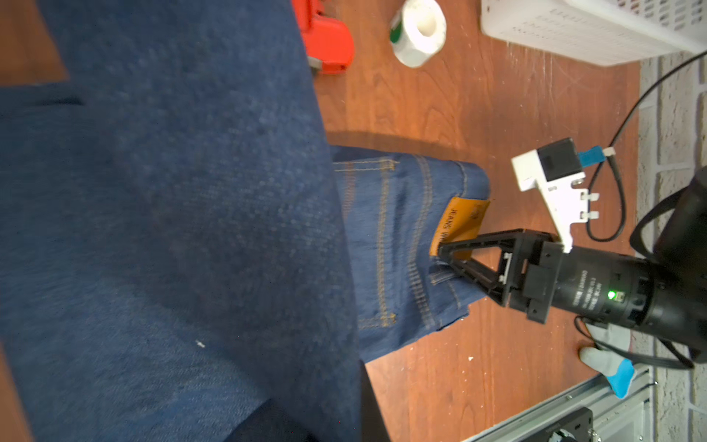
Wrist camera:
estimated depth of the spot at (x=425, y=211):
241 mm
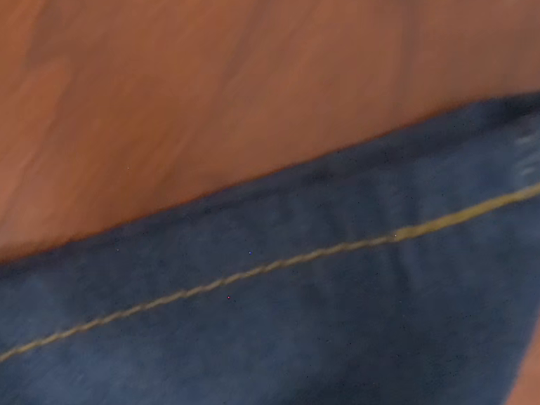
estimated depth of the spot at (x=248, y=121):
94 mm
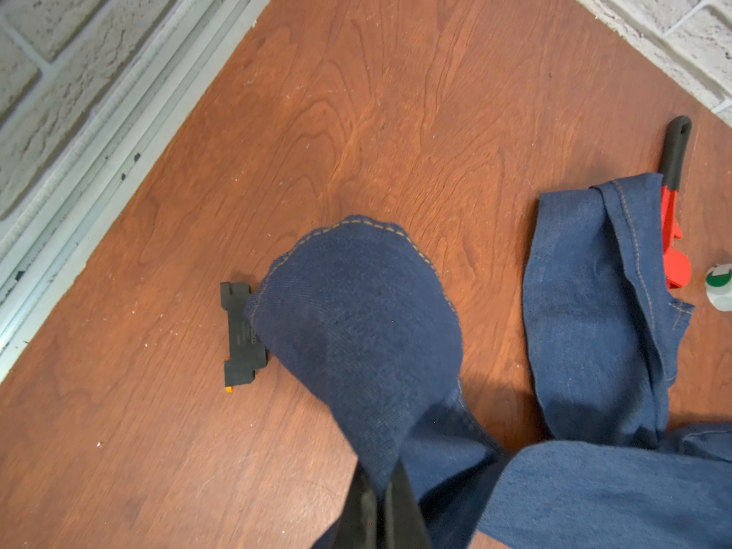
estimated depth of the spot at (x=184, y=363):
242 mm
